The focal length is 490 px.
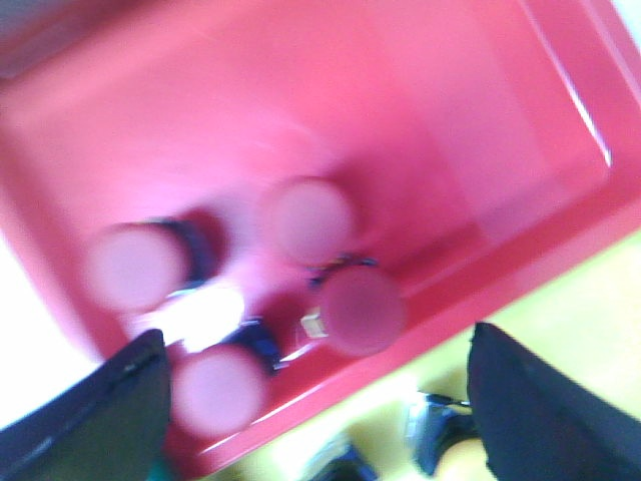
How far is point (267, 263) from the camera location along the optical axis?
11.21 inches

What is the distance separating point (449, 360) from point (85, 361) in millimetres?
209

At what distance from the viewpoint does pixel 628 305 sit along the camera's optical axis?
288 mm

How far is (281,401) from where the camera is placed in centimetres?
26.0

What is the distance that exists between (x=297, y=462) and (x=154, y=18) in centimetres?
26.6

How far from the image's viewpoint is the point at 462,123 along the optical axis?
288mm

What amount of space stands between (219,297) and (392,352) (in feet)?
0.334

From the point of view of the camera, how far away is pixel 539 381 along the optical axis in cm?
8.6

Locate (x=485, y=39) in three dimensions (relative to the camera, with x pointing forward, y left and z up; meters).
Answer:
(0.287, -0.097, 0.109)

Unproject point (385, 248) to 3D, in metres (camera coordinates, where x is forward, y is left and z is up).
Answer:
(0.286, -0.039, -0.011)

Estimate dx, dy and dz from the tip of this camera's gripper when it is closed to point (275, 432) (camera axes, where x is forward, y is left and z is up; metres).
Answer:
(0.139, 0.024, -0.073)

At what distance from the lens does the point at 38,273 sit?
255 millimetres

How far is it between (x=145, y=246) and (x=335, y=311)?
84 millimetres

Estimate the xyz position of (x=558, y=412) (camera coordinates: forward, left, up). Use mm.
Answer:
(77, -37, -29)

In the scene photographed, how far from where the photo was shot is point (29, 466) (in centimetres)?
6.4

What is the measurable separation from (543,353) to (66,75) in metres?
0.315

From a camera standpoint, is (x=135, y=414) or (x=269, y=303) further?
(x=269, y=303)

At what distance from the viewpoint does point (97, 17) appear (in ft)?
0.846

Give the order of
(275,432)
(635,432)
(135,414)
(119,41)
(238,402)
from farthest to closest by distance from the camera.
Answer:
1. (119,41)
2. (275,432)
3. (238,402)
4. (135,414)
5. (635,432)

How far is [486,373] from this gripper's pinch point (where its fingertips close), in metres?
0.035

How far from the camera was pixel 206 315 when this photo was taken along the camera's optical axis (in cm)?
28.4

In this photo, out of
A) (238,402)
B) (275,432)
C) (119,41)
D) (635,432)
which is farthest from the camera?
(119,41)

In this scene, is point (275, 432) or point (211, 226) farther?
point (211, 226)

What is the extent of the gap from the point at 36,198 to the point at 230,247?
0.107m

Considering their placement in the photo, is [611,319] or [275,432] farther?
[611,319]

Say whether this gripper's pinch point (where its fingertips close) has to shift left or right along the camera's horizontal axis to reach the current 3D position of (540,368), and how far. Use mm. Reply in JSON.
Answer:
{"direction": "right", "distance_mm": 38}

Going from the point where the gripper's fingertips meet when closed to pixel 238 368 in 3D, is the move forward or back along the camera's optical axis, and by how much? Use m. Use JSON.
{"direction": "forward", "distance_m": 0.091}
